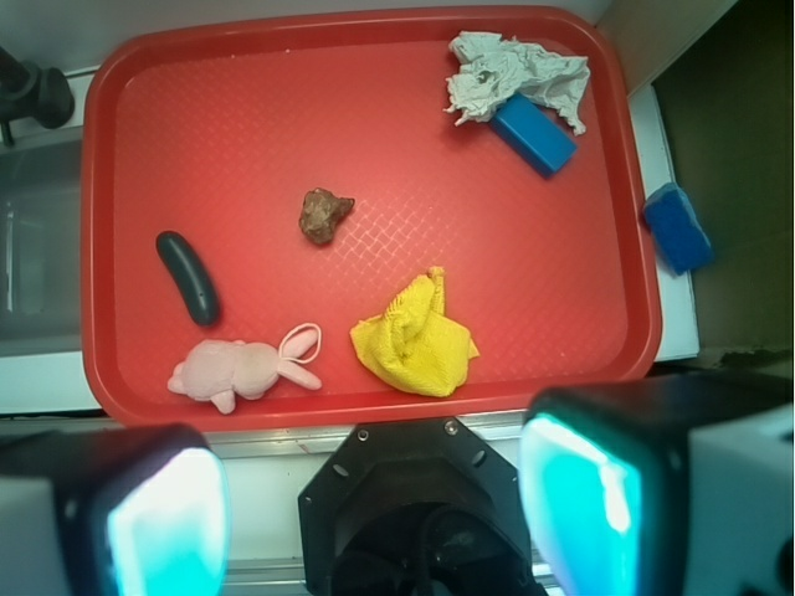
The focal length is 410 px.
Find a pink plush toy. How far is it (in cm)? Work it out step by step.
Position in the image: (239, 366)
Opposite edges: (167, 385), (310, 361)
Size in pixels = √((310 − 167)² + (385 − 361)²) = 145 px
Actual size ≈ 10.5 cm
Distance = focal length × actual size ÷ size in pixels = 410 × 10.5 ÷ 145 = 29.7 cm
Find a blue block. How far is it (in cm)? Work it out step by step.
Position in the image: (533, 133)
Opposite edges: (502, 106), (564, 165)
Size in pixels = √((564 − 502)² + (165 − 106)²) = 86 px
Actual size ≈ 6.6 cm
Distance = focal length × actual size ÷ size in pixels = 410 × 6.6 ÷ 86 = 31.5 cm
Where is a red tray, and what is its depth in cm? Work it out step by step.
Position in the image: (224, 135)
Opposite edges: (83, 235), (643, 199)
Size in pixels = √((643 − 83)² + (235 − 199)²) = 561 px
Actual size ≈ 42.7 cm
Distance = focal length × actual size ÷ size in pixels = 410 × 42.7 ÷ 561 = 31.2 cm
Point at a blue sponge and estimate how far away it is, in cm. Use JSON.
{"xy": [678, 226], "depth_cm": 28.6}
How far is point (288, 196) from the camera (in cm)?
31.7
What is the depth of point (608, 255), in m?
0.315
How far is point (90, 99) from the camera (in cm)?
30.7
